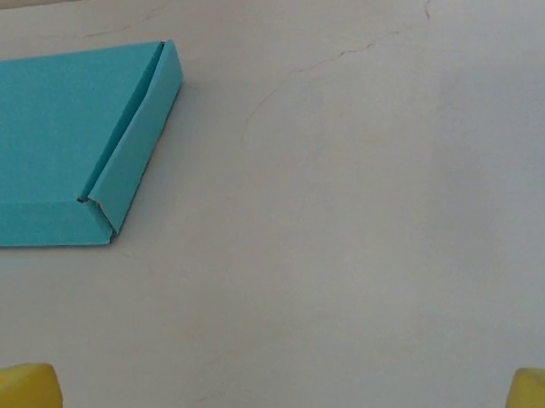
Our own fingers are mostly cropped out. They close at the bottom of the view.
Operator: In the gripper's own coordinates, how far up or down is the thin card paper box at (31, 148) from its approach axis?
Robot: up by 0.5 cm
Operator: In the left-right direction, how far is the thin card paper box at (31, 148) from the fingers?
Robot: left by 12.8 cm
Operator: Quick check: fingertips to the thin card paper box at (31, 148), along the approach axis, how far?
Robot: 15.3 cm
